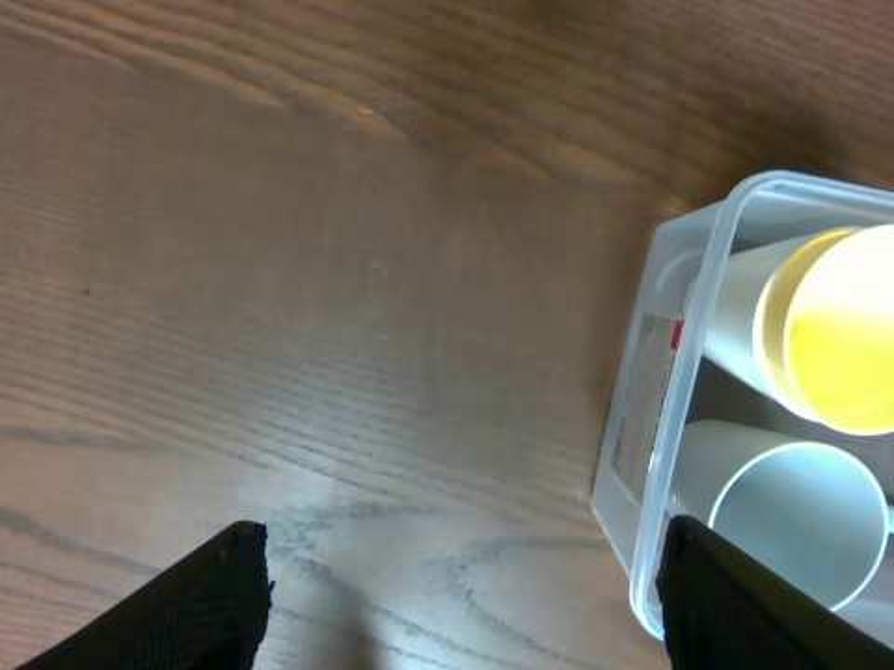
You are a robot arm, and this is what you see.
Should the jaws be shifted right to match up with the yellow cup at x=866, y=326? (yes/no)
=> Yes
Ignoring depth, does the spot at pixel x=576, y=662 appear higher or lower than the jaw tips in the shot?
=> Lower
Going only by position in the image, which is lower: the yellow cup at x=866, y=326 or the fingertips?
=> The fingertips
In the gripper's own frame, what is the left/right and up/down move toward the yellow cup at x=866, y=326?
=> Right 16.1 centimeters; down 2.7 centimeters
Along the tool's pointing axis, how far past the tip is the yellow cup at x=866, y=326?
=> Around 14.1 centimeters
